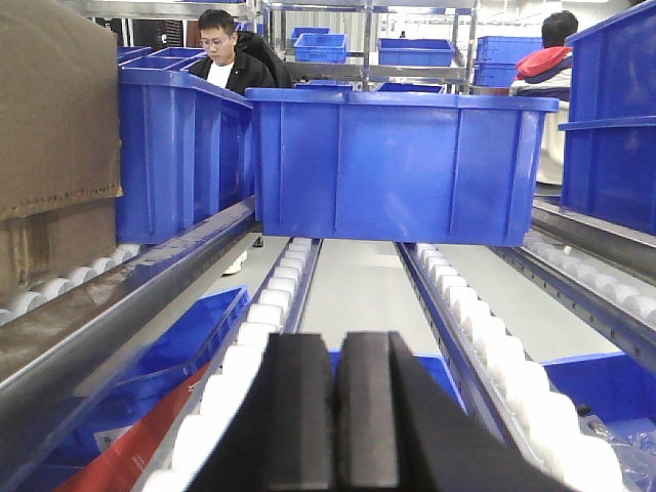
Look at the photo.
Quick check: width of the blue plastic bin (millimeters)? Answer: 170 millimeters
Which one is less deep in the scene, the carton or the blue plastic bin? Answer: the carton
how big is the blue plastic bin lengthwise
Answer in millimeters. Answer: 319 millimeters
